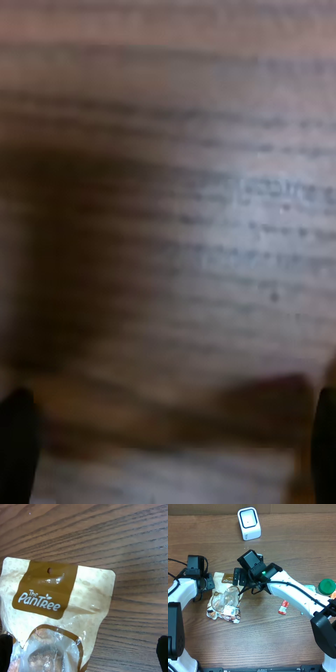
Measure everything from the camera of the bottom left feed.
Q: Within 2 in, is the end effector aimed at the pouch @ (56, 604)?
A: Yes
Q: How far is the pouch @ (56, 604) from me, looking through this camera? [inches] A rough figure will do. Tell me briefly.
A: About 7 in from the camera.
